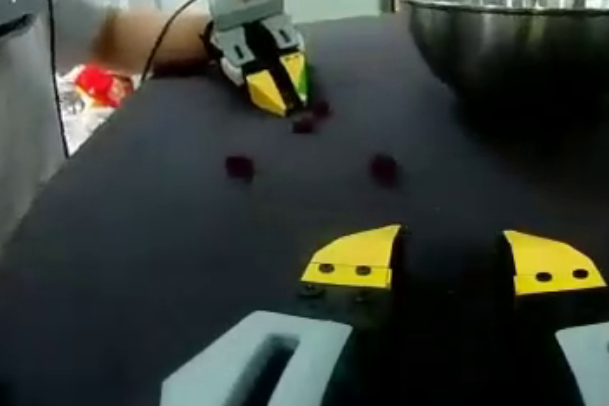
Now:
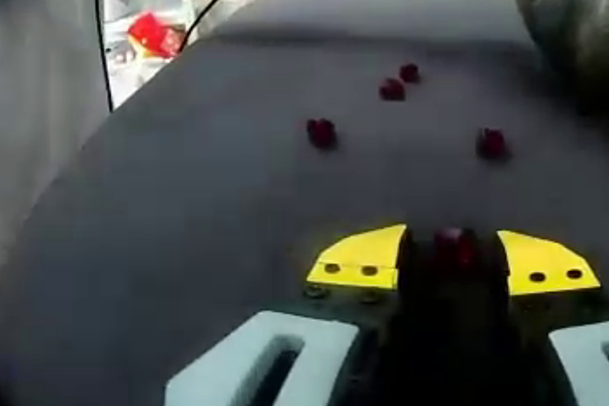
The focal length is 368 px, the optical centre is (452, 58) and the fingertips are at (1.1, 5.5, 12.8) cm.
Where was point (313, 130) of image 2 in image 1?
[231, 167]
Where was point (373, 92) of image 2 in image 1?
[287, 128]
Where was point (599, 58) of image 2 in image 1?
[492, 78]
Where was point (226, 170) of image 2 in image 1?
[162, 206]
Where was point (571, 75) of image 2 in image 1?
[473, 95]
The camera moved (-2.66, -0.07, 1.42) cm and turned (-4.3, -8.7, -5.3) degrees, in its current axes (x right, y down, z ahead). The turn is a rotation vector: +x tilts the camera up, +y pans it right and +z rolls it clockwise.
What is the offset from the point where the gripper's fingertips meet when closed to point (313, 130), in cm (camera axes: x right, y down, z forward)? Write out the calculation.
In image 1: (231, 167)
Lens distortion: too large to triangulate
Depth ≈ 17.5 cm
Right of the camera ≈ -7.1 cm
Down from the camera ≈ 3.7 cm
Offset = (right, down, depth) - fingertips = (-7.1, 3.7, 17.5) - (1.1, 5.5, 12.8) = (-8.2, -1.8, 4.7) cm
Between the fingers? no
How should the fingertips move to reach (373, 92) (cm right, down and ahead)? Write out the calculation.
In image 1: (287, 128)
Lens distortion: too large to triangulate
Depth ≈ 23.9 cm
Right of the camera = (x - centre x) * depth / focal length = (373 - 452) * 23.9 / 368 = -5.1 cm
Down from the camera = (y - centre y) * depth / focal length = (92 - 58) * 23.9 / 368 = 2.2 cm
Offset = (right, down, depth) - fingertips = (-5.1, 2.2, 23.9) - (1.1, 5.5, 12.8) = (-6.2, -3.3, 11.1) cm
Between the fingers? no
